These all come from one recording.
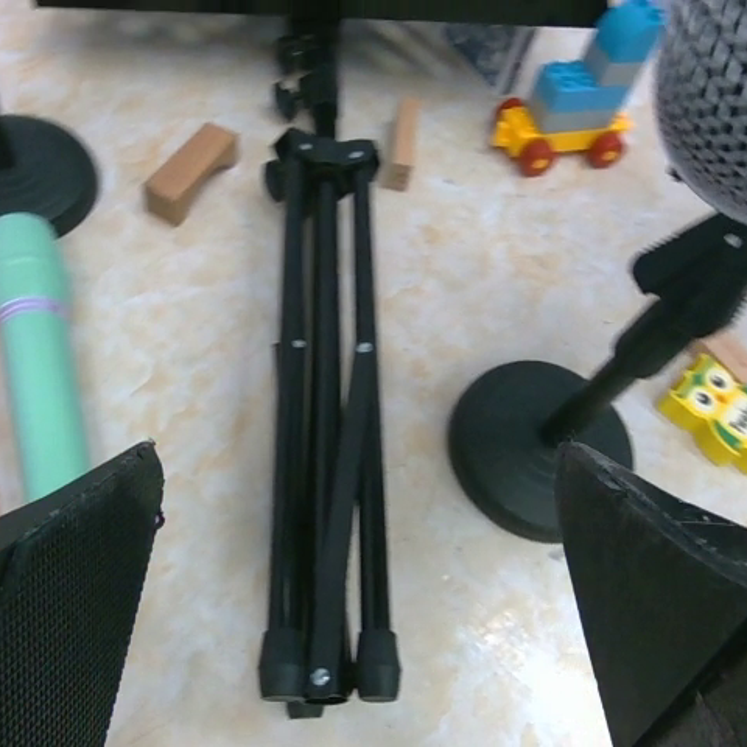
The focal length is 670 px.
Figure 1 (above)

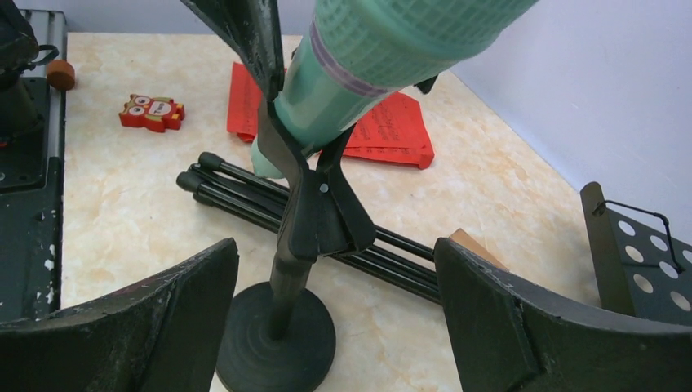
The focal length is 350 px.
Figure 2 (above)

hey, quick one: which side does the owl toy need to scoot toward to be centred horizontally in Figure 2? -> right
